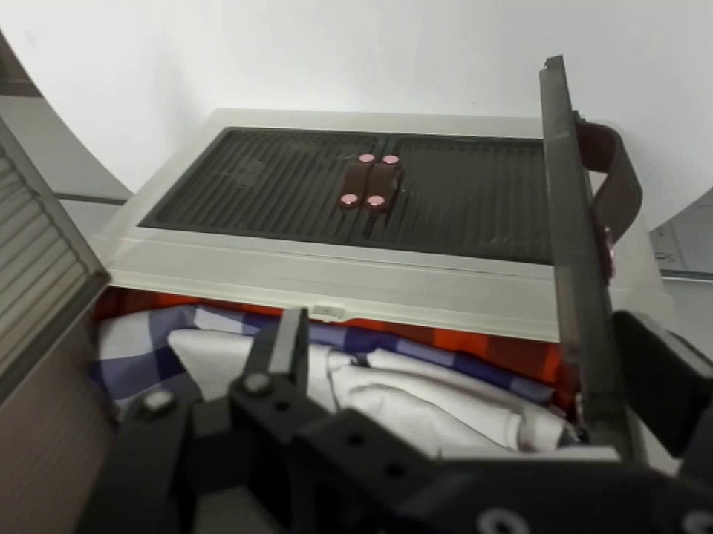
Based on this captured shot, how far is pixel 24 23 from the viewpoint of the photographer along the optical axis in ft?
2.182

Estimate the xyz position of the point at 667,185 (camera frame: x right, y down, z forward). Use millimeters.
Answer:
(347, -91, 611)

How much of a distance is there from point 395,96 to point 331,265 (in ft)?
0.905

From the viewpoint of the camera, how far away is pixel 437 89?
0.599 m

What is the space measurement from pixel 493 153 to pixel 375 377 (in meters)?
0.279

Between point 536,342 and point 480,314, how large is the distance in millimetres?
40

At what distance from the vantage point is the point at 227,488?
11.4cm

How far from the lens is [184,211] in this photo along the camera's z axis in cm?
50.9

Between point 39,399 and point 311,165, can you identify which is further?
point 311,165

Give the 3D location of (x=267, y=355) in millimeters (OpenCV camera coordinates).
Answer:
(-22, 22, 133)

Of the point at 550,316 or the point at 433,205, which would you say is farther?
the point at 433,205

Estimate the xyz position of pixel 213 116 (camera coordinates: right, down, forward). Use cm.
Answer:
(-17.4, -18.3, 66.4)

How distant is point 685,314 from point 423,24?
1.801ft

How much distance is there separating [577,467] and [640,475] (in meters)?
0.010

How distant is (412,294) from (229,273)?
14.7 cm

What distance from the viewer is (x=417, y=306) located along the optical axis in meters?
0.384

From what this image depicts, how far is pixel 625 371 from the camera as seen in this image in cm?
15.0

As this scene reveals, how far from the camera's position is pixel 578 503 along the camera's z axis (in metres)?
0.087

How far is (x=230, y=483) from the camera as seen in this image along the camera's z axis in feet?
0.374

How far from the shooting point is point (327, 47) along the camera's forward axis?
0.599 meters

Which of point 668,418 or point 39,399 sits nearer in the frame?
point 668,418

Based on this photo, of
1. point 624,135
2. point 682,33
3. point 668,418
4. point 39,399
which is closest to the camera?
point 668,418

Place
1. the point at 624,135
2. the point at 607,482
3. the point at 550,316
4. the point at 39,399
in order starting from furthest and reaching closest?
the point at 624,135, the point at 39,399, the point at 550,316, the point at 607,482
